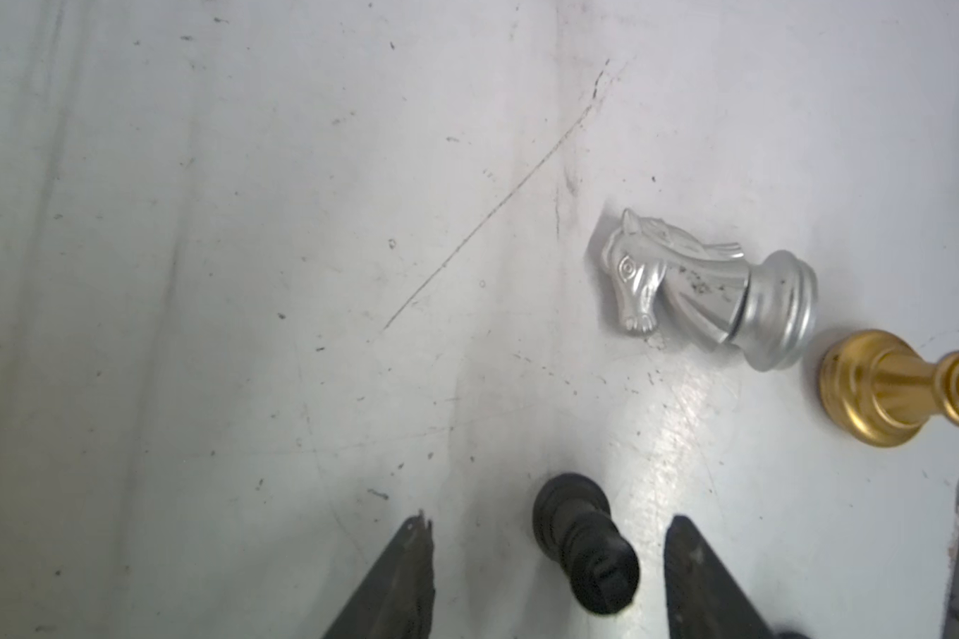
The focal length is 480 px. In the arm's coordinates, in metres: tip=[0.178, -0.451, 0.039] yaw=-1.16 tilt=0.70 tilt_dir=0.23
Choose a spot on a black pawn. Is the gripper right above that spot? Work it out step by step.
Black pawn: pixel (585, 545)
Spot straight below the gripper: (520, 508)
Error right in the picture: about 0.009 m
Error up in the picture: about -0.001 m
Picture right, in the arm's axes = (cos(yaw), sin(yaw)) = (cos(-1.16), sin(-1.16)) = (0.399, -0.917)
Picture up, in the arm's axes = (-sin(yaw), cos(yaw)) = (0.917, 0.399)
Move = error right * picture right + error up * picture up = 0.009 * (0.399, -0.917) + (-0.001) * (0.917, 0.399) = (0.003, -0.009) m
Target = tip + move = (0.178, -0.451) + (0.003, -0.009) = (0.181, -0.460) m
Length of the move = sqrt(0.003^2 + (-0.009)^2) = 0.009 m
Lined up (within 0.02 m)? 0.009 < 0.02, so yes
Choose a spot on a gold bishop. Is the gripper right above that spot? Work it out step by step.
Gold bishop: pixel (936, 395)
Spot straight below the gripper: (520, 508)
Error right in the picture: about 0.089 m
Error up in the picture: about 0.024 m
Picture right, in the arm's axes = (cos(yaw), sin(yaw)) = (cos(-1.16), sin(-1.16)) = (0.399, -0.917)
Picture up, in the arm's axes = (-sin(yaw), cos(yaw)) = (0.917, 0.399)
Move = error right * picture right + error up * picture up = 0.089 * (0.399, -0.917) + 0.024 * (0.917, 0.399) = (0.058, -0.072) m
Target = tip + move = (0.178, -0.451) + (0.058, -0.072) = (0.236, -0.523) m
Length of the move = sqrt(0.058^2 + (-0.072)^2) = 0.092 m
Lined up (within 0.02 m)? 0.092 >= 0.02, so no
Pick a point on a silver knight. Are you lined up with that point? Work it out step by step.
Silver knight: pixel (711, 303)
Spot straight below the gripper: (520, 508)
Error right in the picture: about 0.043 m
Error up in the picture: about 0.044 m
Picture right, in the arm's axes = (cos(yaw), sin(yaw)) = (cos(-1.16), sin(-1.16)) = (0.399, -0.917)
Picture up, in the arm's axes = (-sin(yaw), cos(yaw)) = (0.917, 0.399)
Move = error right * picture right + error up * picture up = 0.043 * (0.399, -0.917) + 0.044 * (0.917, 0.399) = (0.058, -0.022) m
Target = tip + move = (0.178, -0.451) + (0.058, -0.022) = (0.236, -0.473) m
Length of the move = sqrt(0.058^2 + (-0.022)^2) = 0.062 m
Lined up (within 0.02 m)? 0.062 >= 0.02, so no
